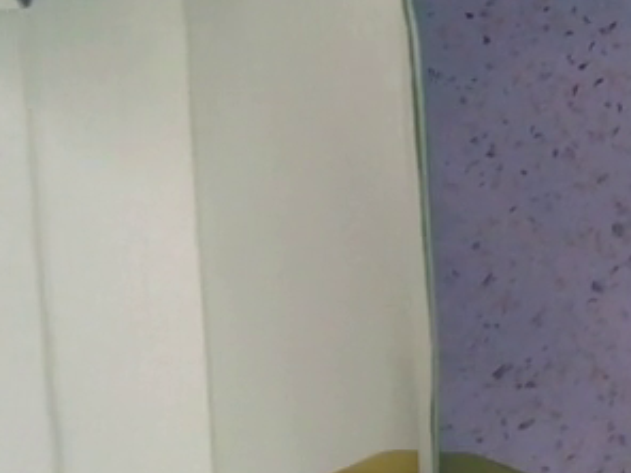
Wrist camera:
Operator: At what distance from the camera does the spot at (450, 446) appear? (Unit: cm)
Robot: The camera is 22.9 cm from the spot at (450, 446).
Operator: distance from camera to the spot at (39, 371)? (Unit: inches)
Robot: The spot at (39, 371) sits about 8.4 in away.
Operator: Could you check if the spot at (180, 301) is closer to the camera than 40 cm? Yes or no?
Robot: Yes
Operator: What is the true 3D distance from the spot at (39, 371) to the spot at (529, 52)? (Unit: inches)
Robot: Roughly 6.1 in in a straight line.
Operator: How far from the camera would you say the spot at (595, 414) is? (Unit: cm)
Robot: Around 23.0 cm.
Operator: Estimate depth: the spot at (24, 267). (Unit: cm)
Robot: The depth is 21.2 cm.
